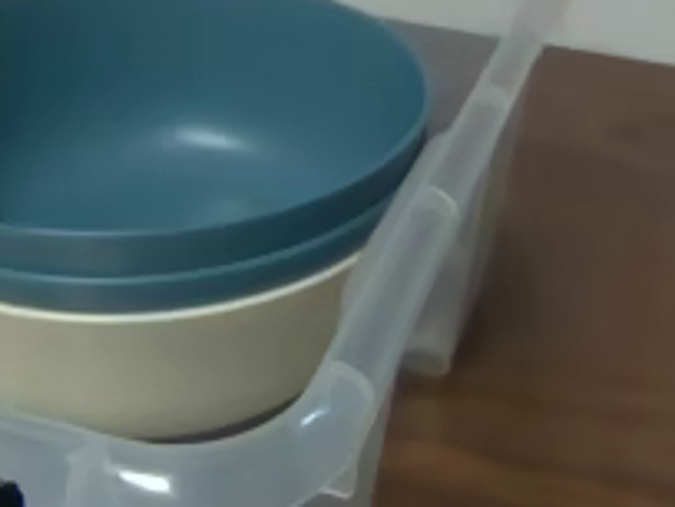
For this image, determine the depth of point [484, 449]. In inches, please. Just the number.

13.7

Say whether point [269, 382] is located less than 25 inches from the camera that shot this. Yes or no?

yes

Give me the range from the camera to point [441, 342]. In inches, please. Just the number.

14.8

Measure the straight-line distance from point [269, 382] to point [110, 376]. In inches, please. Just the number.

1.6

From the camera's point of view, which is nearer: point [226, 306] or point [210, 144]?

point [226, 306]

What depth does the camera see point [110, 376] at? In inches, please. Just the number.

10.9

